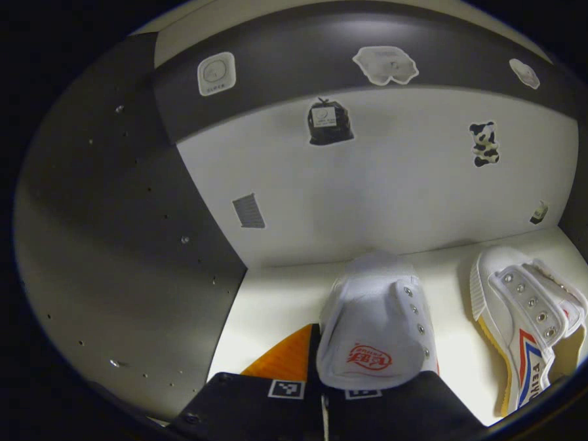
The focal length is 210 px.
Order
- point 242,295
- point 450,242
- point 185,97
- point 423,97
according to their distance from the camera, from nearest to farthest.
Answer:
point 423,97
point 185,97
point 450,242
point 242,295

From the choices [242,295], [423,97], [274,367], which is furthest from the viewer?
[242,295]

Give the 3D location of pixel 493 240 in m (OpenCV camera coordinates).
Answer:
(0.248, 0.026, 0.173)

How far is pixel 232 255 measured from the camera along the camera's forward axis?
0.252 metres

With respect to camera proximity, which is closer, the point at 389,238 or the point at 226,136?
the point at 226,136

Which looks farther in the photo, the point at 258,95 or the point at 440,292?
the point at 440,292

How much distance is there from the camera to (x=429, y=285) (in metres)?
0.175

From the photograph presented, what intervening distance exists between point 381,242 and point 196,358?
23.7 centimetres

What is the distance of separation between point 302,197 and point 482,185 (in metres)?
0.183

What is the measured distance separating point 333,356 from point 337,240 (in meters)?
0.150

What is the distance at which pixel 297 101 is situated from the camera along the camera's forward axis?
0.455ft

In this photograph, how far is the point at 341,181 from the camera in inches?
6.94

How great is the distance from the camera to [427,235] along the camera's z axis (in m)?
0.192

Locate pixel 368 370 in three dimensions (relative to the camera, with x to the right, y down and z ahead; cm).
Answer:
(3.1, 7.8, 6.7)

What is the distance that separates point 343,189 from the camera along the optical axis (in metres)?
0.181

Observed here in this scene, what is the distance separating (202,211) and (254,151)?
0.095 meters

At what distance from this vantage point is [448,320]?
0.435ft

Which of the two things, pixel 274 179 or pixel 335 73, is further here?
pixel 274 179

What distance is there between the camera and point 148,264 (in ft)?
0.439

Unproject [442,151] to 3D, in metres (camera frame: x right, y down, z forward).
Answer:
(0.123, -0.070, 0.135)

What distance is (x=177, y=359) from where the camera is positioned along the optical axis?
12.0cm

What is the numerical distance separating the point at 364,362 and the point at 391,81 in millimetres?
204

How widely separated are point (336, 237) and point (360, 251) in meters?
0.036
